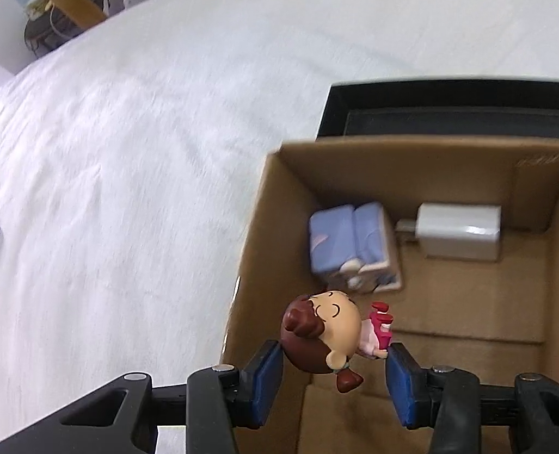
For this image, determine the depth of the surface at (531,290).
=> 19.8 centimetres.
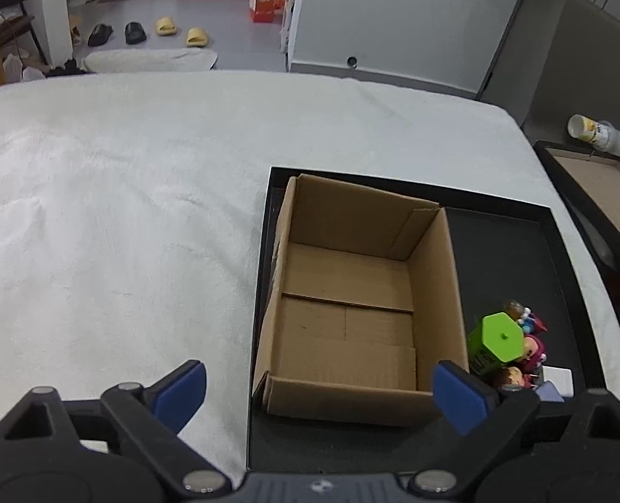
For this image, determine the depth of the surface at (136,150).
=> 52.5 centimetres.
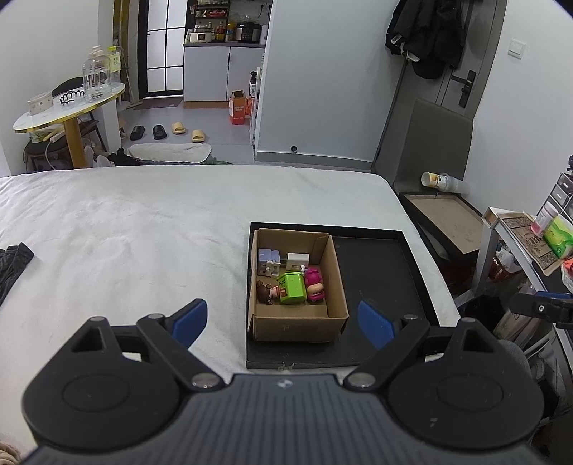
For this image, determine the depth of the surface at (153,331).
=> 8.0 centimetres.
